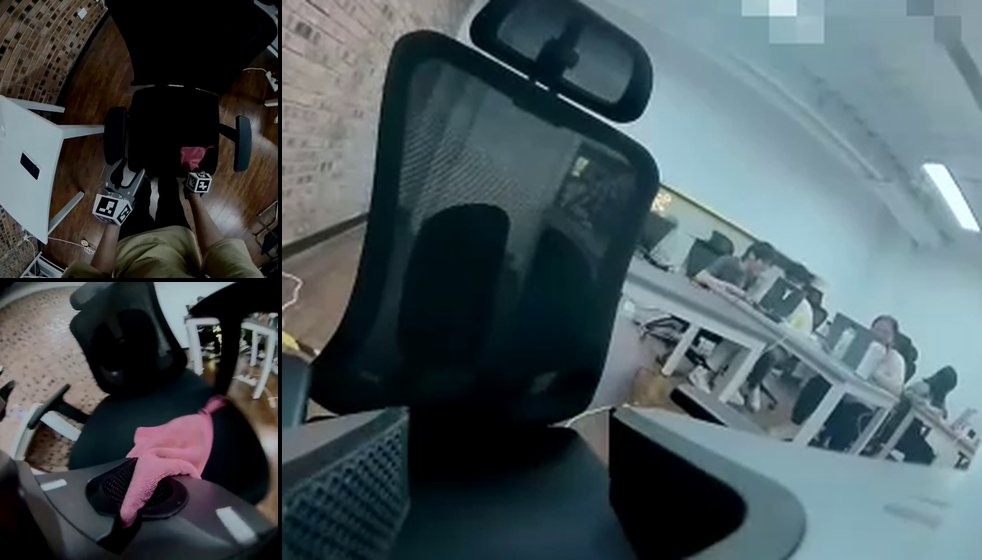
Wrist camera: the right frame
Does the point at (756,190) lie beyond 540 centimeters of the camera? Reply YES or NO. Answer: NO
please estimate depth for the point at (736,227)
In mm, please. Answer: 3622 millimeters, roughly.
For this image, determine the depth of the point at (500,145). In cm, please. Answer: It's roughly 45.6 centimeters from the lens.
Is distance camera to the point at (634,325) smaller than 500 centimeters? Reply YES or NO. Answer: YES
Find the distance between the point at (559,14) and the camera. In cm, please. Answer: 47.7 centimeters from the camera.
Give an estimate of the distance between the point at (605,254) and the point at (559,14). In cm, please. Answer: About 42.0 centimeters apart.
